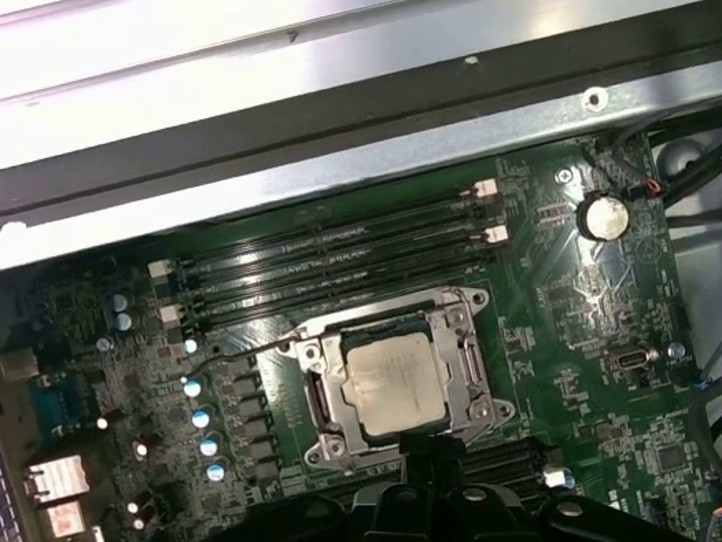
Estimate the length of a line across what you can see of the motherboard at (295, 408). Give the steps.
True span ~ 30.6 cm
Edges: (34, 457), (687, 335)
Span in the image = sqrt((687 - 34)**2 + (457 - 335)**2) = 664 px
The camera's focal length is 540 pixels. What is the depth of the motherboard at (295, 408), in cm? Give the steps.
Distance from the camera = focal length * true span / span in the image = 540 * 30.6 / 664 = 24.9 cm
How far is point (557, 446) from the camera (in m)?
0.250
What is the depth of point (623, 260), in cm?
26.1
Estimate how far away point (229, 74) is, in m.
0.278
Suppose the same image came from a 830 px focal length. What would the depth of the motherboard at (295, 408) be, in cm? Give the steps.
Distance from the camera = focal length * true span / span in the image = 830 * 30.6 / 664 = 38.2 cm
